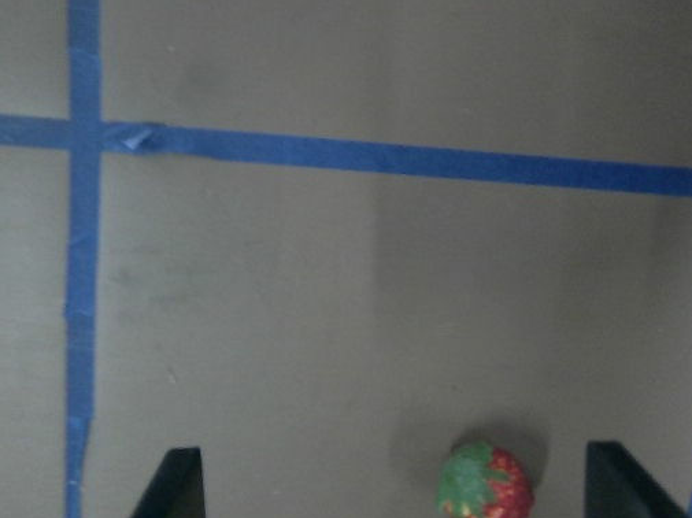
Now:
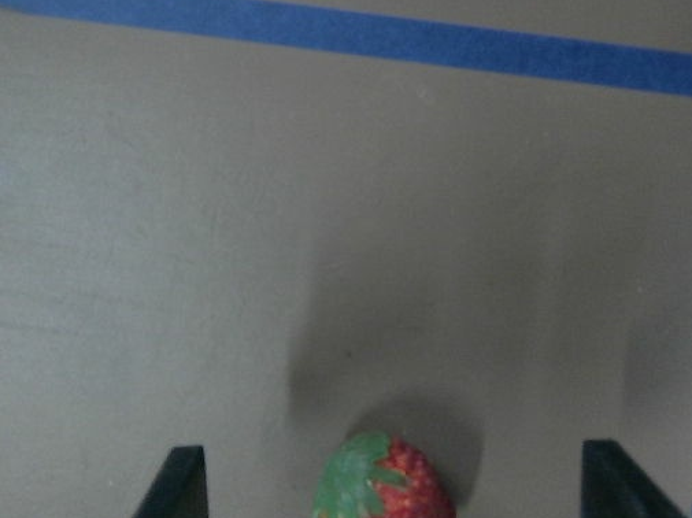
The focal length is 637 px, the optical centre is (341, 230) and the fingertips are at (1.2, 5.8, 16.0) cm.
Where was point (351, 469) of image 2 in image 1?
[469, 471]
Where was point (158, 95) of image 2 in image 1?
[319, 214]
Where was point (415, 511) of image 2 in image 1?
[516, 497]
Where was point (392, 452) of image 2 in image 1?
[495, 457]
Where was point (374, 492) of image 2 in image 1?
[488, 486]
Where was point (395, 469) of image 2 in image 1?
[499, 469]
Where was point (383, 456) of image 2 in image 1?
[489, 460]
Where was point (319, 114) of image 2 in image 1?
[437, 222]
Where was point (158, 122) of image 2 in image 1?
[318, 234]
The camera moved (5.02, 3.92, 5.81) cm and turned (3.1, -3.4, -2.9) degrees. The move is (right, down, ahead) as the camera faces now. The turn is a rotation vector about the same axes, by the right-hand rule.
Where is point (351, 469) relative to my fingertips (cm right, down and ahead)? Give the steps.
Match in image 1: (469, 471)
Lens distortion: small
Corrected for the turn = (469, 471) rotated by (-3.1, 3.4, 2.9) degrees = (498, 522)
Disparity in x = 498 − 351 = 147 px
Pixels from centre = 498 − 341 = 157 px
Depth = (focal length × move right − pixels from centre × move ahead) / disparity = (637 × 5.02 − 157 × 5.81) / 147 = (3197.74 − 912.17) / 147 = 2285.57 / 147 = 15.5 cm
Right of the camera = (x − centre x) × depth / focal length = (351 − 341) × 15.5 / 637 = 0.2 cm
Down from the camera = (y − centre y) × depth / focal length = (469 − 230) × 15.5 / 637 = 5.8 cm
Offset = (right, down, depth) − fingertips = (0.2, 5.8, 15.5) − (1.2, 5.8, 16.0) = (-1.0, 0.0, -0.5) cm
Is that point where the fingertips would close? yes
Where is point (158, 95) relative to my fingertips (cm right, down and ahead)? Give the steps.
Match in image 1: (319, 214)
Lens distortion: small
Corrected for the turn = (319, 214) rotated by (-3.1, 3.4, 2.9) degrees = (357, 248)
Disparity in x = 357 − 158 = 199 px
Pixels from centre = 357 − 341 = 16 px
Depth = (focal length × move right − pixels from centre × move ahead) / disparity = (637 × 5.02 − 16 × 5.81) / 199 = (3197.74 − 92.96) / 199 = 3104.78 / 199 = 15.6 cm
Right of the camera = (x − centre x) × depth / focal length = (158 − 341) × 15.6 / 637 = -4.5 cm
Down from the camera = (y − centre y) × depth / focal length = (95 − 230) × 15.6 / 637 = -3.3 cm
Offset = (right, down, depth) − fingertips = (-4.5, -3.3, 15.6) − (1.2, 5.8, 16.0) = (-5.7, -9.1, -0.4) cm
Is that point where the fingertips would close? no
